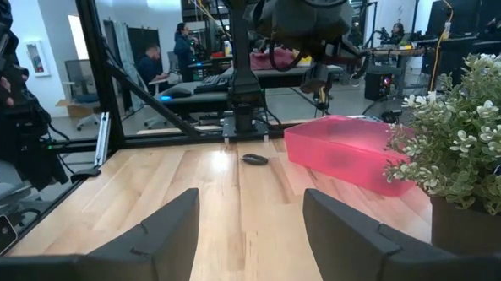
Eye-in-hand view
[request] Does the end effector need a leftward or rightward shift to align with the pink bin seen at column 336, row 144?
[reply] Right
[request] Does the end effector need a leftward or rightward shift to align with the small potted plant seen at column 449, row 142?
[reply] Right
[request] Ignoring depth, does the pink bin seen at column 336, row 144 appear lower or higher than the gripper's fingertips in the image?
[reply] Higher
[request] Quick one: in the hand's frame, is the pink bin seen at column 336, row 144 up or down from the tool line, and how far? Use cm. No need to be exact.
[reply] Down 10 centimetres
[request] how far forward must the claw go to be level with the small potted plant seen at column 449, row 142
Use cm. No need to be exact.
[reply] 14 centimetres
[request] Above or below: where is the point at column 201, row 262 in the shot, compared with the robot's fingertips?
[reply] Below
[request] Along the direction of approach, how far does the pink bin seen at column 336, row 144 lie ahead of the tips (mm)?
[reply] 367 millimetres
